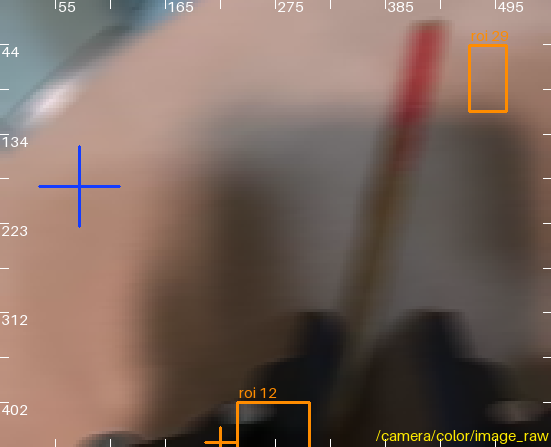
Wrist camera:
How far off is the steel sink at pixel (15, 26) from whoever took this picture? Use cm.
18.7 cm
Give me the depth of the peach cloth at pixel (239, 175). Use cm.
15.5 cm
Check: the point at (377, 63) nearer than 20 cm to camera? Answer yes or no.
yes
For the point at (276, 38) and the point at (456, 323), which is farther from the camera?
the point at (276, 38)
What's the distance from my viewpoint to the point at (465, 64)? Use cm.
15.0 cm
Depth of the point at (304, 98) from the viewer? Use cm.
15.7 cm
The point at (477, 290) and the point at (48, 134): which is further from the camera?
the point at (48, 134)
